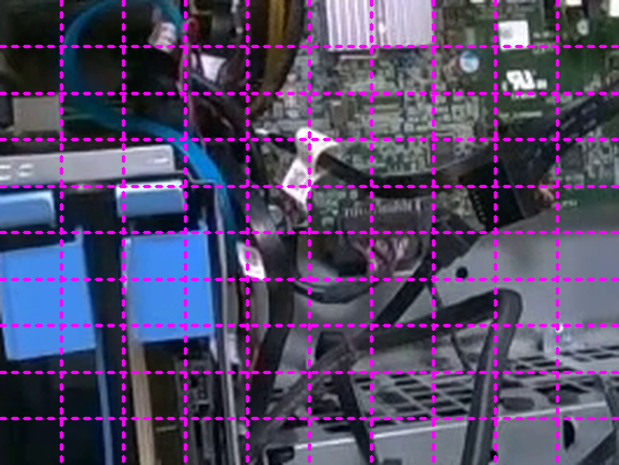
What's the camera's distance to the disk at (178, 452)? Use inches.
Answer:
9.1 inches
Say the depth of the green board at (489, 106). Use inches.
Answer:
15.0 inches
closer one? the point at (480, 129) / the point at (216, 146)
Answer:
the point at (216, 146)
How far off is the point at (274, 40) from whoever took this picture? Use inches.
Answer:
11.6 inches
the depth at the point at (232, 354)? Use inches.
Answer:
9.8 inches
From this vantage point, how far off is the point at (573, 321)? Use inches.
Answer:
16.1 inches
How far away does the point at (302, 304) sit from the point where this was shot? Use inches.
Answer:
14.8 inches
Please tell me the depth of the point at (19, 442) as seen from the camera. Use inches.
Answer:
13.1 inches
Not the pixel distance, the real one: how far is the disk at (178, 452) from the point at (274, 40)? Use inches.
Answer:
5.3 inches
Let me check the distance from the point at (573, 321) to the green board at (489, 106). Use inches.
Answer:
4.1 inches
